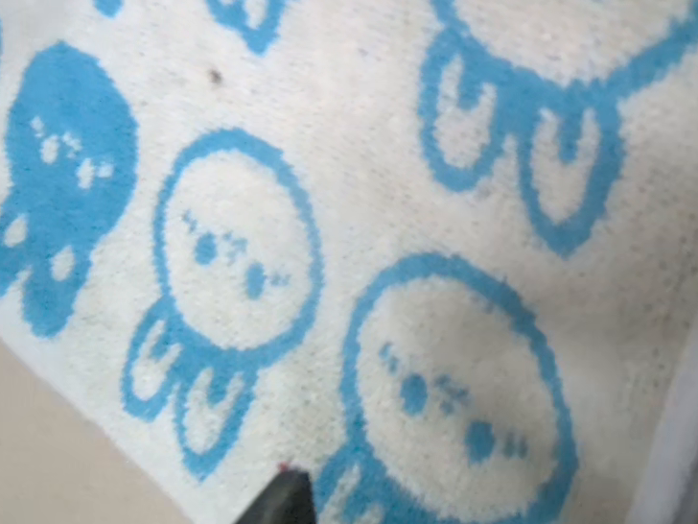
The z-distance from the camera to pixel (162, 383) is 164 millimeters.
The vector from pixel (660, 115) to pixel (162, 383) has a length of 123 millimeters.
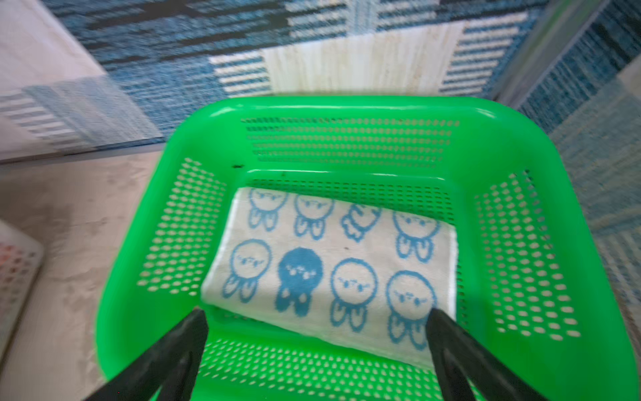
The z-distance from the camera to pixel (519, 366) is 184 millimeters.
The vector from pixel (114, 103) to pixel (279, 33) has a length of 272 millimeters.
